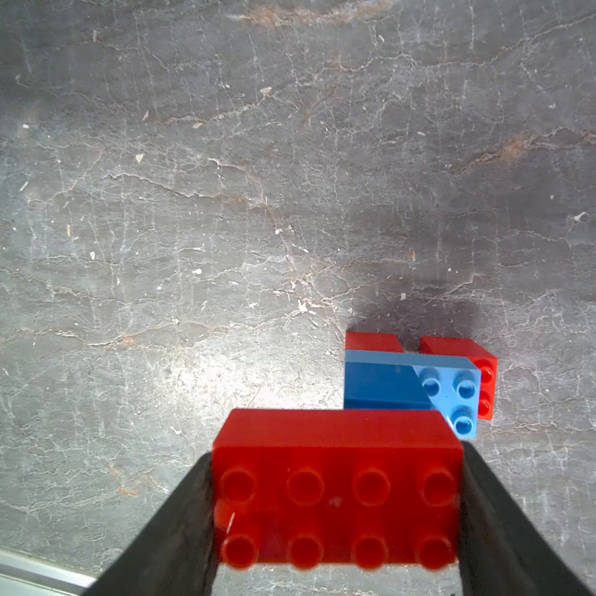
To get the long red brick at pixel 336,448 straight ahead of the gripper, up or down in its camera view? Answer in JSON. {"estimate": "up"}
